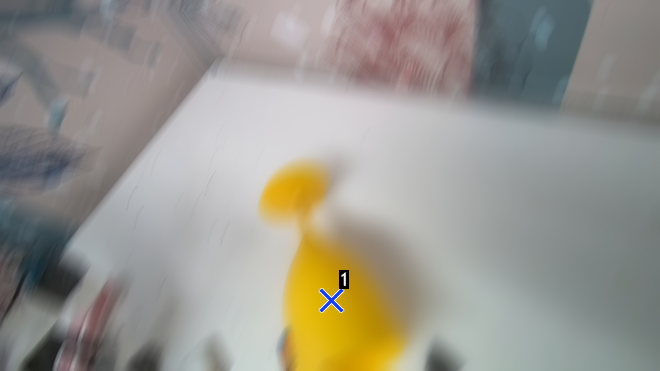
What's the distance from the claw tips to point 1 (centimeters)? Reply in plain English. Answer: 12.0 centimetres away.
